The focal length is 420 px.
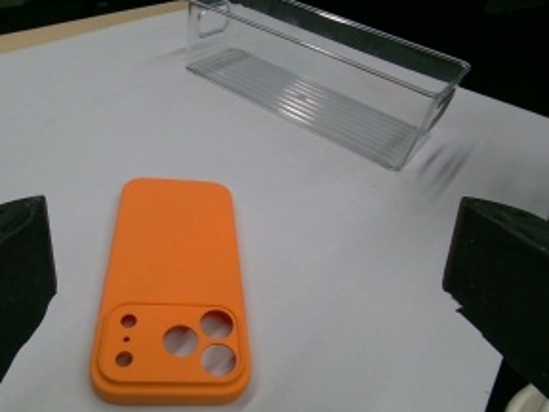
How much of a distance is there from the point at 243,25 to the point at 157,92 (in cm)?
10.3

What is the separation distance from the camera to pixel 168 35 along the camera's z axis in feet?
1.688

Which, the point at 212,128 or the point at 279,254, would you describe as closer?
the point at 279,254

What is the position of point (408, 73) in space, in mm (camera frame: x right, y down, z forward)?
(127, -127, 417)

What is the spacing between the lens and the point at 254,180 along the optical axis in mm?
325

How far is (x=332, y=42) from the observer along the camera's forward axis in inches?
17.52

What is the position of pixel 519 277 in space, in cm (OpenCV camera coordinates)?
(3.9, 1.1, 7.1)

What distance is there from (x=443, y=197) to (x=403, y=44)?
0.518 feet

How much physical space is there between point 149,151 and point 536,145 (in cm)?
40.0

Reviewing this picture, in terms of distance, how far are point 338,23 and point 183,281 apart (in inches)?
13.18

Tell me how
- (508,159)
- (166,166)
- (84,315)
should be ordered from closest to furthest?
(84,315) → (166,166) → (508,159)

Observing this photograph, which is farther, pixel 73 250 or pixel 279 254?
pixel 279 254

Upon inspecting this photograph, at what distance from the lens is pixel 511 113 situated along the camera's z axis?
52.2 centimetres

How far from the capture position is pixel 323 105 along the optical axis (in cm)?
38.7

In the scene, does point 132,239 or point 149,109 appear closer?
point 132,239

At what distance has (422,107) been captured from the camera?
34.2cm

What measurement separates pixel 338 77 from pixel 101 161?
208mm

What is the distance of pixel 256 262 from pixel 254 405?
90 millimetres

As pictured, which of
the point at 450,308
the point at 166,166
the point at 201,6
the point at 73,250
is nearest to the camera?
the point at 73,250

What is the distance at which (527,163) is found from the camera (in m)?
0.435

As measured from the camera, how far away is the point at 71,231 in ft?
0.808

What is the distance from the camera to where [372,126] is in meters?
0.374

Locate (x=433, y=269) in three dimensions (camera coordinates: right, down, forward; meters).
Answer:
(0.105, 0.043, 0.292)
